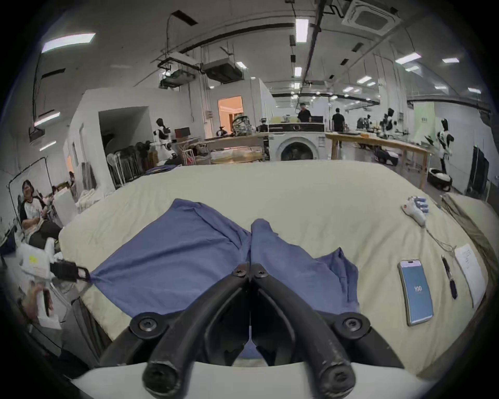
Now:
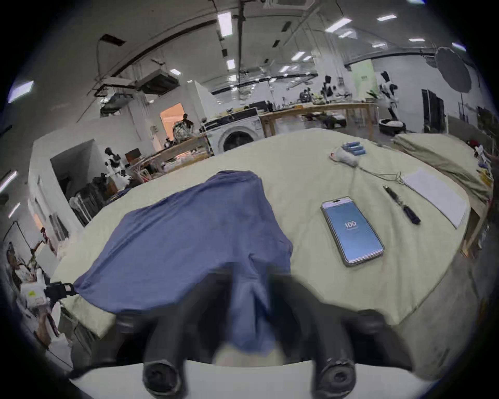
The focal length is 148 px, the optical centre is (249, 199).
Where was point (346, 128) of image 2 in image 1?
[396, 168]
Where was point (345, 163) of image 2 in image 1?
[415, 220]
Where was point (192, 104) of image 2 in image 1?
[252, 100]
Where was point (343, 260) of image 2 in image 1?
[407, 319]
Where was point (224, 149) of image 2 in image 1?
[281, 157]
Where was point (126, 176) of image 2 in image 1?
[170, 151]
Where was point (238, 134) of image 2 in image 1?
[298, 145]
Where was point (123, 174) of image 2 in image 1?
[168, 148]
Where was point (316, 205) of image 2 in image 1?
[394, 261]
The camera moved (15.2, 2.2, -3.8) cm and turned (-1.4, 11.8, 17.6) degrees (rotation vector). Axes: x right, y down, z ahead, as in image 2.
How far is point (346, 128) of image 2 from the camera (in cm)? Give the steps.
Same point in image 1: (396, 168)
Lens distortion: too large to triangulate
Depth ≈ 333.0 cm
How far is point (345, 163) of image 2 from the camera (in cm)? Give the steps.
Same point in image 1: (415, 220)
Lens distortion: too large to triangulate
Depth ≈ 41.9 cm
